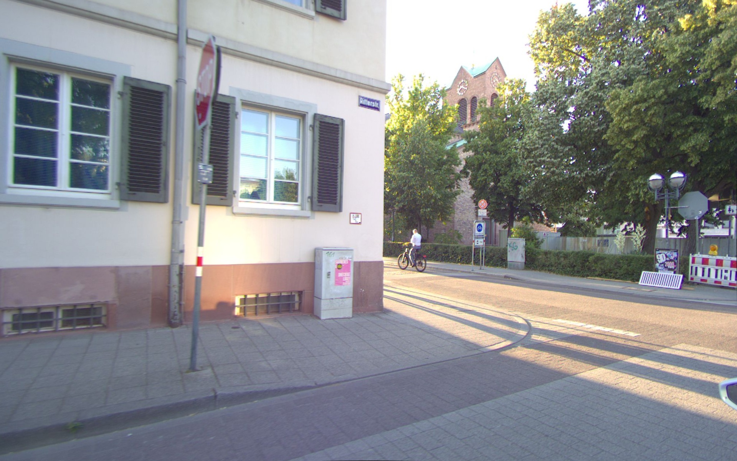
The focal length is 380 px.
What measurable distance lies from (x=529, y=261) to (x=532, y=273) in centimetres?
236

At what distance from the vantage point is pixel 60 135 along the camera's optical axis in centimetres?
491

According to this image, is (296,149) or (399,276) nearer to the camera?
(296,149)

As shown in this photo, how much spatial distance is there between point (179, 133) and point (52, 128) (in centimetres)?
147

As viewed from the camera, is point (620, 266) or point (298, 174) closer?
point (298, 174)

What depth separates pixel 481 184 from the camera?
4303 cm

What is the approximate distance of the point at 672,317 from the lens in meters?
6.98

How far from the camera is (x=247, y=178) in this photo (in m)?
6.68

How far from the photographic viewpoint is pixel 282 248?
6.34m

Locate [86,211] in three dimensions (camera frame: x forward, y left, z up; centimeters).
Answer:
(495, 374, 27)

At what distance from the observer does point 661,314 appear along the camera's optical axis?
283 inches

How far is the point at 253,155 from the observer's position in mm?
6714

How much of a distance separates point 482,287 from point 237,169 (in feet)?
25.2

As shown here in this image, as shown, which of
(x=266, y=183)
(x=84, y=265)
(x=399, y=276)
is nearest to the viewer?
(x=84, y=265)

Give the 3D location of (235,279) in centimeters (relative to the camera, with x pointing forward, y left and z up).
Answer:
(590, 212, -69)

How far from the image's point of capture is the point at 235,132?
19.8 feet

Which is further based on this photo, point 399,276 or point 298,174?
point 399,276

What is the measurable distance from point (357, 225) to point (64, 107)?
4.58 meters

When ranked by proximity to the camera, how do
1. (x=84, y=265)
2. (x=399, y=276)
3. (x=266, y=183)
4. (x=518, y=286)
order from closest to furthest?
1. (x=84, y=265)
2. (x=266, y=183)
3. (x=518, y=286)
4. (x=399, y=276)

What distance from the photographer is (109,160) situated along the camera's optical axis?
5.08 metres

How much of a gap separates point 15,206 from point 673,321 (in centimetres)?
1008

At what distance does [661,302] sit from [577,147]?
12.1 metres

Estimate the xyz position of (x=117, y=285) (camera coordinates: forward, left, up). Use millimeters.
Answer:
(5112, 3435, -677)
